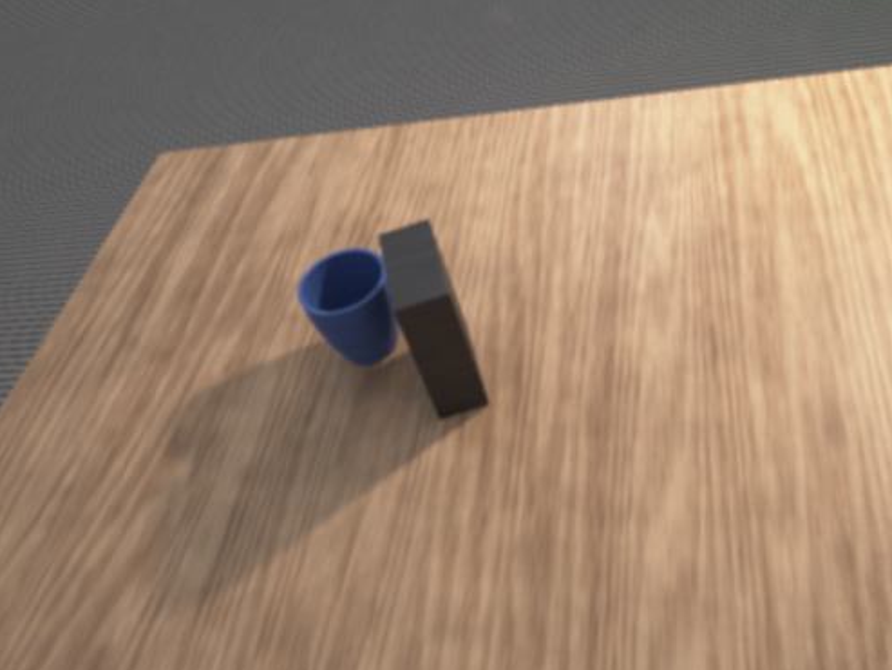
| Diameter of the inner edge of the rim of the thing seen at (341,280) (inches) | 2.8 |
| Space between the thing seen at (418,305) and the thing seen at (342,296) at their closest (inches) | 0.4 |
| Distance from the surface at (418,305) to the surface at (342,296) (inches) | 7.1 |
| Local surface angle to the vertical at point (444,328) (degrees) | 0 |
